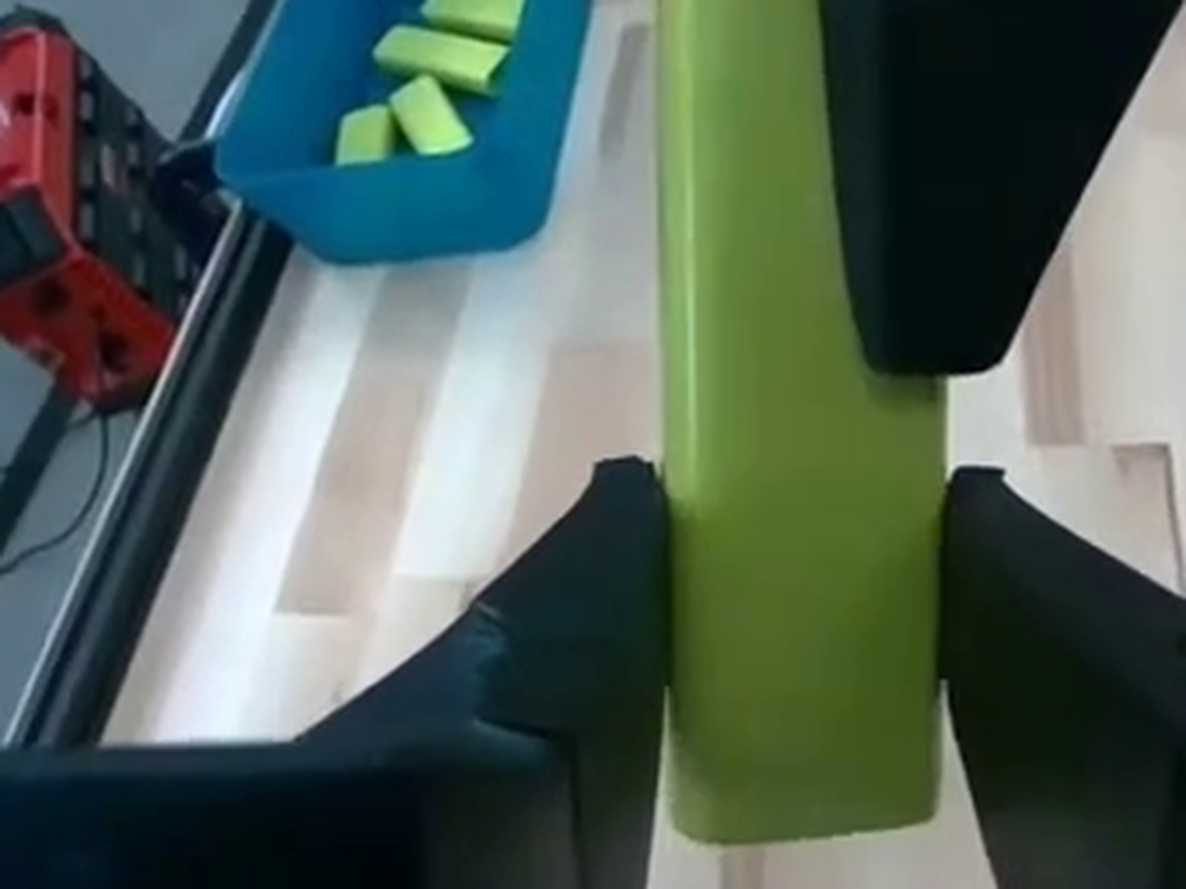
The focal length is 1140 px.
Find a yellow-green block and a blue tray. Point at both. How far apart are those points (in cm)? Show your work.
Yellow-green block: at (785, 379), depth ≈ 9.5 cm
Blue tray: at (491, 169), depth ≈ 43.8 cm
Gap across the image ≈ 10.8 cm
Depth gap = 43.8 - 9.5 = 34.3 cm
Total distance = √(gap across the image² + depth gap²) = √(10.8² + 34.3²) = 36.0 cm
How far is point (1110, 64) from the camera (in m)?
0.087
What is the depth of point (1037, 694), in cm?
7.5
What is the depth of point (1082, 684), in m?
0.069
